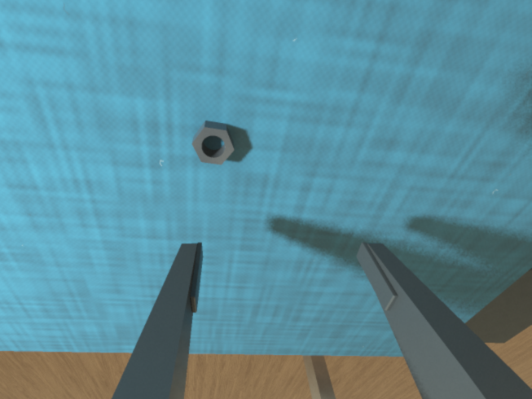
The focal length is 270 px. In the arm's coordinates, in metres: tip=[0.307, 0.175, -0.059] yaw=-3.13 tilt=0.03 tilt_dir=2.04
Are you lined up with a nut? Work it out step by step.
Nut: pixel (210, 153)
Where the gripper would land: (269, 198)
Gap right in the picture ≈ -0.031 m
Gap up in the picture ≈ 0.028 m
Picture right, in the arm's axes = (cos(yaw), sin(yaw)) = (cos(-3.13), sin(-3.13)) = (-1.000, -0.012)
Picture up, in the arm's axes = (-sin(yaw), cos(yaw)) = (0.012, -1.000)
Move = gap right · picture right + gap up · picture up = -0.031 · (-1.000, -0.012) + 0.028 · (0.012, -1.000) = (0.031, -0.028) m
New position = tip + move = (0.307, 0.175) + (0.031, -0.028) = (0.338, 0.147) m
Distance to move = √(0.031² + (-0.028)²) = 0.042 m
Lined up (within 0.02 m)? 0.042 ≥ 0.02, so no
